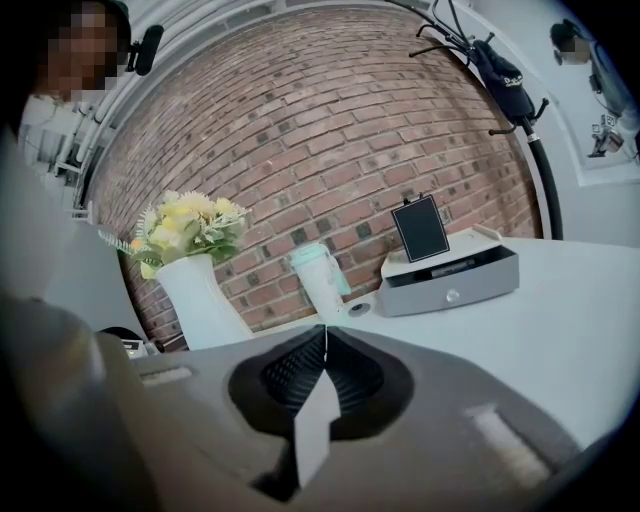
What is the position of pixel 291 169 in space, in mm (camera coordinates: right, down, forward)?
(-95, -263, 431)

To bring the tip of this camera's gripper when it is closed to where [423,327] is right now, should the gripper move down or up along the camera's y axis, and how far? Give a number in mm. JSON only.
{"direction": "down", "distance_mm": 71}

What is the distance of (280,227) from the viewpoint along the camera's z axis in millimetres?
452

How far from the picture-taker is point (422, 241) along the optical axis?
280 mm

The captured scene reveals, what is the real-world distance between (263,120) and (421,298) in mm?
694

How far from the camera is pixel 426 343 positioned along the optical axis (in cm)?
18.1

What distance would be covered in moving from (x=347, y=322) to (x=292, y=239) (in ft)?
0.92

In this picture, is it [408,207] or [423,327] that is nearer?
[423,327]

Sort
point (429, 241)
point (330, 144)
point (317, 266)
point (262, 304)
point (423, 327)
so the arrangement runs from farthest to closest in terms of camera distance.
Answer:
point (262, 304) > point (330, 144) > point (317, 266) > point (429, 241) > point (423, 327)

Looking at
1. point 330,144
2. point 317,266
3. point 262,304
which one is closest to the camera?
point 317,266

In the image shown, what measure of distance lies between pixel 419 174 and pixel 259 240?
1.848ft

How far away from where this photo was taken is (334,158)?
0.42 metres

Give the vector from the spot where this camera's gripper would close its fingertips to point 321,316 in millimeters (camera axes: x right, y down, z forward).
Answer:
(6, 112, 275)

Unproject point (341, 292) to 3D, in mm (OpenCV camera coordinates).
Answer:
(51, 101, 385)

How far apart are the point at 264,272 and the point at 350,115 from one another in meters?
0.60

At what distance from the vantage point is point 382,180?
42.3 centimetres

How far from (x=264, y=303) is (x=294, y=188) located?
0.39m

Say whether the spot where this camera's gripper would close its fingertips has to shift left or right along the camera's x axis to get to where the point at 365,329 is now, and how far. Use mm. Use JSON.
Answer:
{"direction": "right", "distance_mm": 96}

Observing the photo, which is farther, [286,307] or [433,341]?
[286,307]

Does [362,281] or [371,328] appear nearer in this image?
[371,328]

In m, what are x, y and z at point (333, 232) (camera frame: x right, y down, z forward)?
(0.035, -0.064, 0.447)

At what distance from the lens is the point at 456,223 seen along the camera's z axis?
16.64 inches

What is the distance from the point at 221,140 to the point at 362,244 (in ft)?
2.09

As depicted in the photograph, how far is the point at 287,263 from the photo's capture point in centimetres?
46.3

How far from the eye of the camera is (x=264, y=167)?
0.43 meters

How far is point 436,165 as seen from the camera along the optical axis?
0.41 metres

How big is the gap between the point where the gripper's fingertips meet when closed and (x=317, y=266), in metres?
0.24
